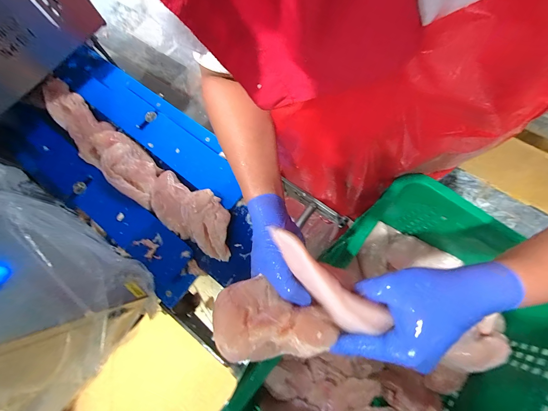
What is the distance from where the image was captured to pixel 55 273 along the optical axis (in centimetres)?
35.4

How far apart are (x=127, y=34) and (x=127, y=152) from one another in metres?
1.709

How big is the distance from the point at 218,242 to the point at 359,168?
30.4 centimetres

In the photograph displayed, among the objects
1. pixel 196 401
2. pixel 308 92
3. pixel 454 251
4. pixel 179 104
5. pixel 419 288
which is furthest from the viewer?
pixel 179 104

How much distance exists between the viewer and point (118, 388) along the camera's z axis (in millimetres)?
1091

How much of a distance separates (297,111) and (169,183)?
14.43 inches

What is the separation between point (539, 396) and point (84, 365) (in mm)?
644

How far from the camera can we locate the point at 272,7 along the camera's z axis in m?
0.197

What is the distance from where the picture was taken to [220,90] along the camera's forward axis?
347 mm

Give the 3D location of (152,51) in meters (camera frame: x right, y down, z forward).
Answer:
(-0.800, -1.016, 1.663)

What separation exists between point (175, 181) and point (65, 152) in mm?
280

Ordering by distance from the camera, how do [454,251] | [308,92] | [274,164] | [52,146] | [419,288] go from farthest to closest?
[52,146] > [454,251] > [274,164] > [308,92] > [419,288]

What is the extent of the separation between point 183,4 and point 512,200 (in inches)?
65.13

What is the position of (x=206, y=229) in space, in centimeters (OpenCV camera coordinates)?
(-13.8, 5.0, 51.7)

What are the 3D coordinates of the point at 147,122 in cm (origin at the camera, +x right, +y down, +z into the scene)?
(-31.3, -20.4, 62.4)

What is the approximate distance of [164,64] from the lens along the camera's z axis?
1.641 metres

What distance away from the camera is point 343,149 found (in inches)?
13.72

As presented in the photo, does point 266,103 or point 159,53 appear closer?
point 266,103

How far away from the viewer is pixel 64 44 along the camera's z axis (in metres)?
0.575

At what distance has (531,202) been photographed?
1.234 metres

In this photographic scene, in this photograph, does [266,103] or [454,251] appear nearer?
[266,103]

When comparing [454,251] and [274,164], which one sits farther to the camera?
[454,251]

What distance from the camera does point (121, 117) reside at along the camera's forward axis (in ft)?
2.106
